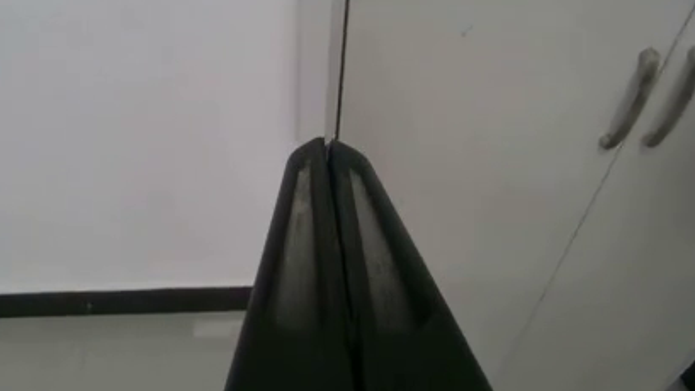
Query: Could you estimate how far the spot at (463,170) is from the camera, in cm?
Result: 48.0
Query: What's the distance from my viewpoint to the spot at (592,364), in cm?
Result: 77.1
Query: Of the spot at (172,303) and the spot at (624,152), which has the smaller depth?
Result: spot at (624,152)
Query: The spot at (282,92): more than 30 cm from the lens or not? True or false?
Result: true
